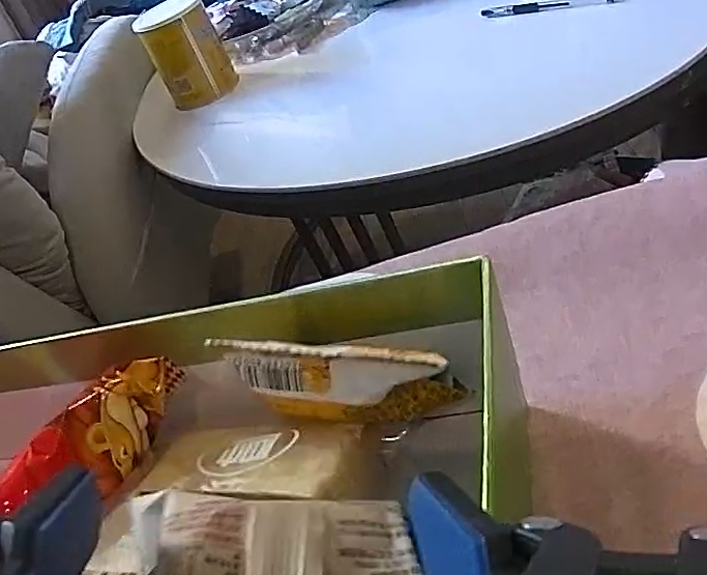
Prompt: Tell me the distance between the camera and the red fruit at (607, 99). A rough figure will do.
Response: can't see any red fruit

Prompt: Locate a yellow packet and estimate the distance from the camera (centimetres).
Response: (340, 378), 22cm

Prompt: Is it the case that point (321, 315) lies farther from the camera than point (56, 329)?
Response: no

